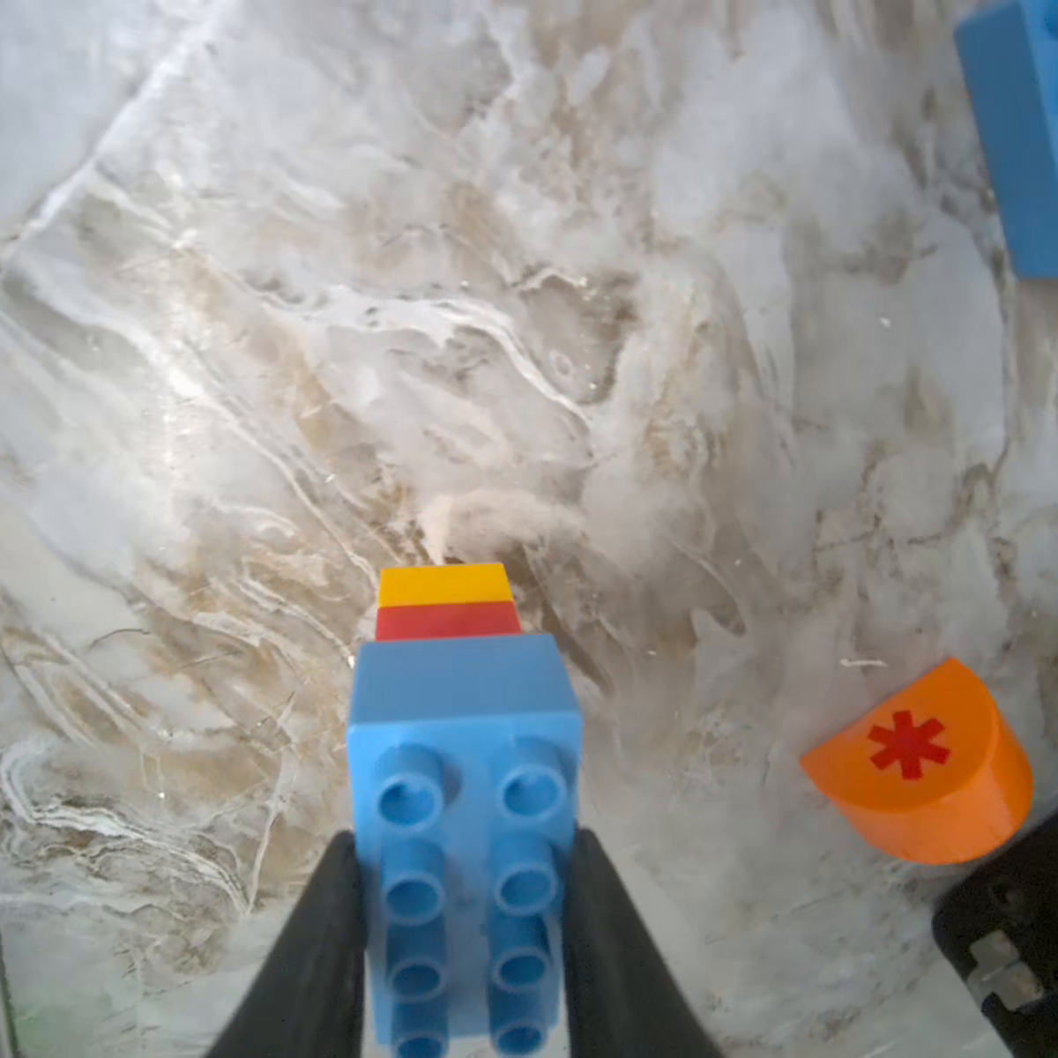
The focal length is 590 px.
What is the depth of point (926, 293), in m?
0.166
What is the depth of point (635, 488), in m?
0.184
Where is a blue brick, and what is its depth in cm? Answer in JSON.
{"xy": [465, 711], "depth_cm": 7.9}
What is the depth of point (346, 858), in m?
0.086
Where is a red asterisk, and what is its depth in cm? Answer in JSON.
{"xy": [905, 743], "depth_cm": 20.3}
